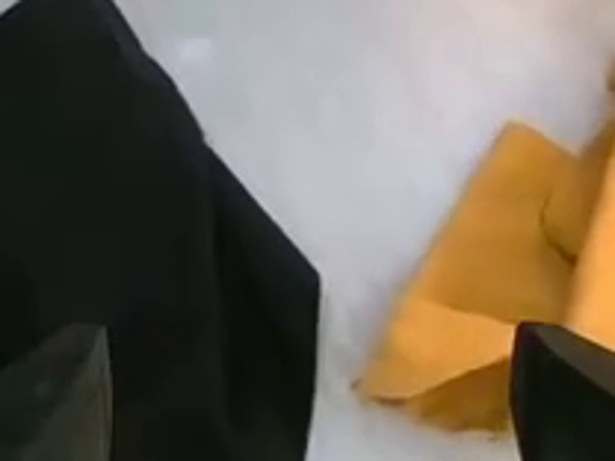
**Question:** Of the surface at <102, 435> and the surface at <238, 110>, which is a longer way from the camera?
Options: the surface at <238, 110> | the surface at <102, 435>
**Answer:** the surface at <238, 110>

**Question:** What's the range from the camera to the surface at <524, 252>?
Options: 21.1 cm | 41.3 cm | 10.8 cm | 80.8 cm
**Answer:** 41.3 cm

**Question:** Out of the surface at <439, 7> and the surface at <36, 406>, which one is the farther away?
Options: the surface at <439, 7> | the surface at <36, 406>
**Answer:** the surface at <439, 7>

**Question:** Kindly provide the distance between the surface at <524, 252> and the surface at <36, 406>.
Options: 69.3 cm | 35.1 cm | 17.8 cm
**Answer:** 35.1 cm

**Question:** How far away from the viewer does the surface at <589, 119> sit?
Options: 44.3 cm | 22.9 cm
**Answer:** 44.3 cm

